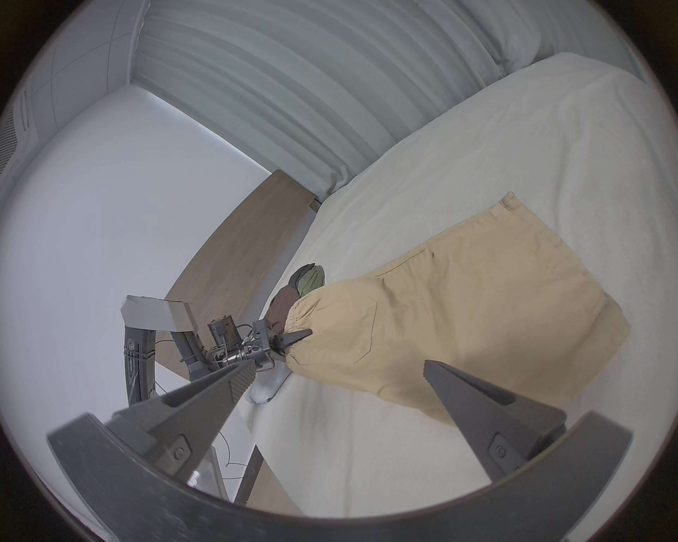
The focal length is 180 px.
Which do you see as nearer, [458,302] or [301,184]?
[458,302]

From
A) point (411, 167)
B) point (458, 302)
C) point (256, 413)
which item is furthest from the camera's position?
point (411, 167)

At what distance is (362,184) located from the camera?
92.4 cm

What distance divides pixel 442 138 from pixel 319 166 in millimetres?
901

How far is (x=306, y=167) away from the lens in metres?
1.232

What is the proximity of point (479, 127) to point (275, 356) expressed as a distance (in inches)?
32.03

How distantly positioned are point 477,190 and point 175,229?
1.362 meters

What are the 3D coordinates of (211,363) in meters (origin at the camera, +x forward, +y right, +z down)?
(0.315, -0.266, 0.192)

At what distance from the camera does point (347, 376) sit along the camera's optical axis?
233 millimetres

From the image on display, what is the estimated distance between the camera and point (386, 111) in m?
0.805

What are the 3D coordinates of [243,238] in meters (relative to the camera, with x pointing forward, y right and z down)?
(1.037, -0.581, -0.207)

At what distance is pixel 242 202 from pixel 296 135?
0.588 m

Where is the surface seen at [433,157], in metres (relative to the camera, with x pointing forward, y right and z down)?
(0.487, 0.307, -0.367)

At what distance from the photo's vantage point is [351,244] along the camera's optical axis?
0.582 metres

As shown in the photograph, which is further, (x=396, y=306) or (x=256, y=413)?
(x=256, y=413)

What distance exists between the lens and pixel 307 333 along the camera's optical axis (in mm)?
359

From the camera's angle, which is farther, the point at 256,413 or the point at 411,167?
the point at 411,167

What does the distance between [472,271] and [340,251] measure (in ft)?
1.461

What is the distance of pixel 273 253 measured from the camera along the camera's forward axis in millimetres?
1124

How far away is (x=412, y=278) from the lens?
0.289 meters

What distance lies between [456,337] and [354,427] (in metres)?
0.191

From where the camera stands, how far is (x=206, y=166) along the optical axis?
3.388ft

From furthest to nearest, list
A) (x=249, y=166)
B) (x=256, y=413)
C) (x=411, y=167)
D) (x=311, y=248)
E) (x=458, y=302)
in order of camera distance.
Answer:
(x=249, y=166) → (x=311, y=248) → (x=411, y=167) → (x=256, y=413) → (x=458, y=302)
